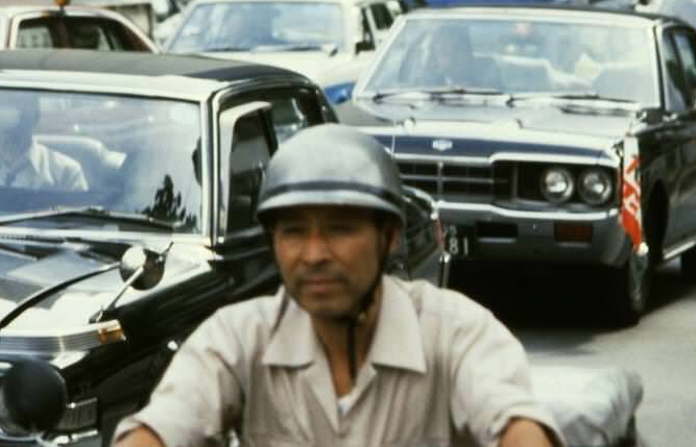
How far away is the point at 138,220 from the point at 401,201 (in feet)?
13.5

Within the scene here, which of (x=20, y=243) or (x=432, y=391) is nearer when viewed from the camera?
(x=432, y=391)

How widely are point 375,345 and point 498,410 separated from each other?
231mm

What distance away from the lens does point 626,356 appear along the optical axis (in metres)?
12.2

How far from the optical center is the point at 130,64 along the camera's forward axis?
27.8ft

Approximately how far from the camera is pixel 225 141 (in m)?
8.00

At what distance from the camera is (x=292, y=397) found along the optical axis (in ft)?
12.6

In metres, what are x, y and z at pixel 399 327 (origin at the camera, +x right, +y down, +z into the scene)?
(0.08, 0.16, 3.84)

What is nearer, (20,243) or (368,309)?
(368,309)

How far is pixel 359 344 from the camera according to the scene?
3858 millimetres

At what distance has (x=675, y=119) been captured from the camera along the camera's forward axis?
44.2 feet

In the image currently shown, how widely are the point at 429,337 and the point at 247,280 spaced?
3.88m

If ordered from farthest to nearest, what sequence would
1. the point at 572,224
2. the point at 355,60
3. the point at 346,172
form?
the point at 355,60
the point at 572,224
the point at 346,172

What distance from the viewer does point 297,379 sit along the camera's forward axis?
12.6 ft

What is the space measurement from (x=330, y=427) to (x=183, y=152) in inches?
165

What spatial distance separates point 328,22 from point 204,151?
11841mm

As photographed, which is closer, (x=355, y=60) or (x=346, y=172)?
(x=346, y=172)

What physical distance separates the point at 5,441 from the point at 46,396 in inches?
113

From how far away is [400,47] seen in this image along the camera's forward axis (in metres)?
14.4

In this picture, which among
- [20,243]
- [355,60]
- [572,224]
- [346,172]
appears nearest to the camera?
[346,172]

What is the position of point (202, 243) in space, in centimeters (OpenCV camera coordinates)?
(-46, 6, 764)

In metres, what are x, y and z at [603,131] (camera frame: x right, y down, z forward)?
(1.32, -0.47, 12.59)

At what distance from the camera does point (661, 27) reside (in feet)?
46.4
